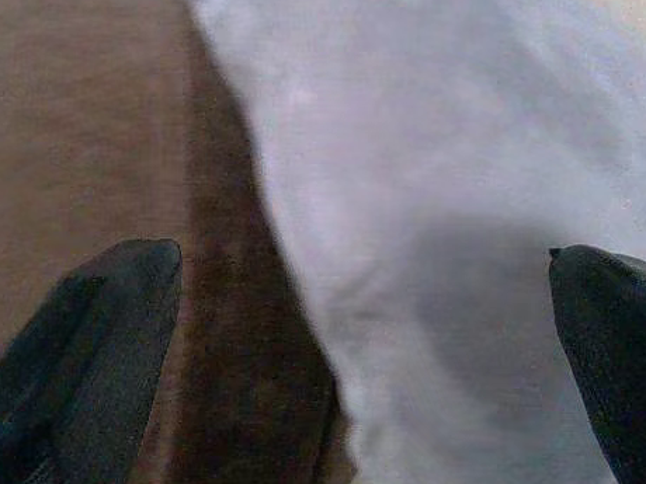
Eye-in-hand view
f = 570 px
1. From the grey pillow at (458,195), how far is the spot at (128,406)?
~8.1 cm
2. How much greater is the camera distance to the grey pillow at (458,195) than to the spot at (31,460)?
~6.7 cm
3. How far does the camera sit from the spot at (509,225)?
~12.3 cm
4. From the camera, how far is the spot at (443,396)?
~12.7 cm
5. For this image, determine the depth of the spot at (128,406).
~8.3 cm
6. Need depth of the spot at (62,406) from the camera.
~6.4 cm
7. Can you tell how far the spot at (593,233) is from the camera?
~12.2 cm
